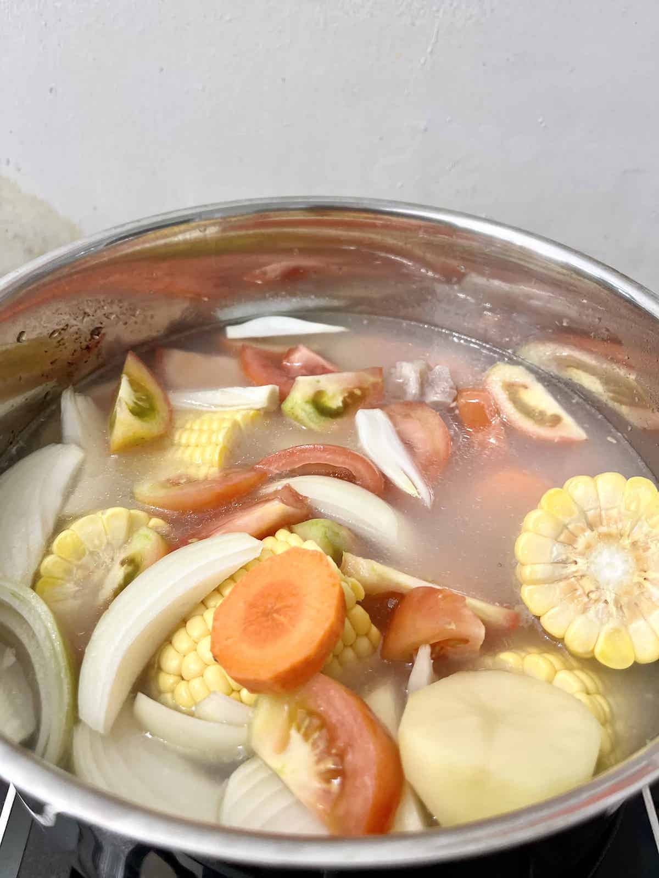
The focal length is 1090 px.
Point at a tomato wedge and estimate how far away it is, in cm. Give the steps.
Location: (332, 756)
Endpoints: (271, 696), (392, 821)
Apparent size = √((392 - 271)² + (821 - 696)²) = 174 px
True size ≈ 4.7 cm
Depth = focal length · true size / apparent size = 1090 · 4.7 / 174 = 29.4 cm
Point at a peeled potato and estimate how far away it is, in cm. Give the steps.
Location: (495, 744)
Endpoints: (402, 752), (600, 734)
Apparent size = √((600 - 402)² + (752 - 734)²) = 199 px
True size ≈ 5.3 cm
Depth = focal length · true size / apparent size = 1090 · 5.3 / 199 = 29.0 cm
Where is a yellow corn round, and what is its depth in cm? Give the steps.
Location: (199, 662)
Endpoints: (153, 674), (362, 599)
Apparent size = √((362 - 153)² + (674 - 599)²) = 222 px
True size ≈ 6.6 cm
Depth = focal length · true size / apparent size = 1090 · 6.6 / 222 = 32.4 cm
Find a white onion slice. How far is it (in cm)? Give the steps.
Location: (150, 620)
Endpoints: (78, 711), (226, 534)
Apparent size = √((226 - 78)² + (711 - 534)²) = 231 px
True size ≈ 6.9 cm
Depth = focal length · true size / apparent size = 1090 · 6.9 / 231 = 32.6 cm
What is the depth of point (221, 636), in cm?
31.2
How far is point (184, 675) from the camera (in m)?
0.321
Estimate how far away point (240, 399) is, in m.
0.424
